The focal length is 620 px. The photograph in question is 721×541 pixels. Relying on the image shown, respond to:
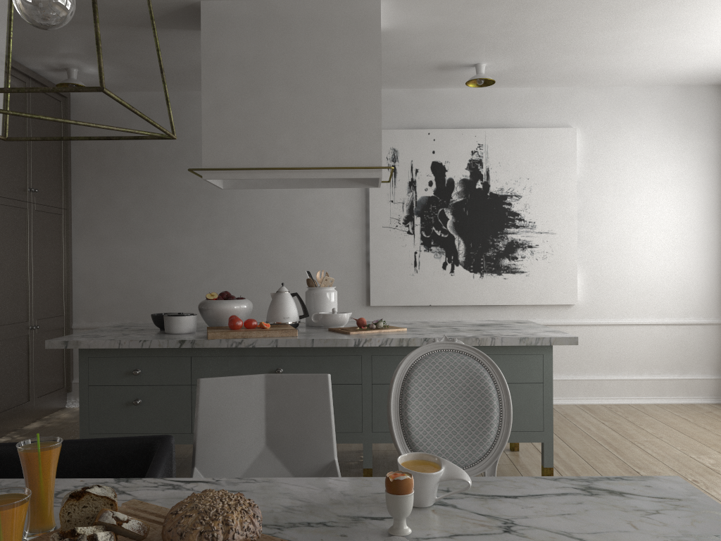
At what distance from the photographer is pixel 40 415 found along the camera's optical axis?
14.2ft

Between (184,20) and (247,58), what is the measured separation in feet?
1.76

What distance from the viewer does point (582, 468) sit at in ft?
10.5

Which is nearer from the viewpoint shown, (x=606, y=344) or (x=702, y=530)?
(x=702, y=530)

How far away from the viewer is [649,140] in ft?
15.4

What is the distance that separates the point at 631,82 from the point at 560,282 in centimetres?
156

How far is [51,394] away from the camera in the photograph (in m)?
4.44

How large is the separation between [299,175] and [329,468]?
5.76ft

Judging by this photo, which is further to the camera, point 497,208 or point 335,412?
point 497,208

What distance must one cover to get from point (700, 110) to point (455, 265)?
2169mm

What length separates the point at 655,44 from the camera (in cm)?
379

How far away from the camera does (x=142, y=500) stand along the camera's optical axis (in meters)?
1.23

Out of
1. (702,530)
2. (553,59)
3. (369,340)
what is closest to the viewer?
(702,530)

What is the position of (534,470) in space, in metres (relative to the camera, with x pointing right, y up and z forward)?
(0.88, -1.01, 3.16)

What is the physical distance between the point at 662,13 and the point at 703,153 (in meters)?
1.73

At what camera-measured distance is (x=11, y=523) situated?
79cm

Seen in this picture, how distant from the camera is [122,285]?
4728mm

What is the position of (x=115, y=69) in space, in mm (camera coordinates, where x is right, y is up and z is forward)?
(-1639, 1347, 4184)

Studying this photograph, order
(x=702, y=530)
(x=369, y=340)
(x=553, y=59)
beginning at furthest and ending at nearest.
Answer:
1. (x=553, y=59)
2. (x=369, y=340)
3. (x=702, y=530)

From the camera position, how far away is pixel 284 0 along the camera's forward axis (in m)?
3.12

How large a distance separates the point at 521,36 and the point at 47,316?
3.66 m

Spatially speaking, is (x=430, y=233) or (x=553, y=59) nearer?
(x=553, y=59)

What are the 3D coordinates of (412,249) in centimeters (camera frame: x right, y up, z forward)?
(39, 16, 467)
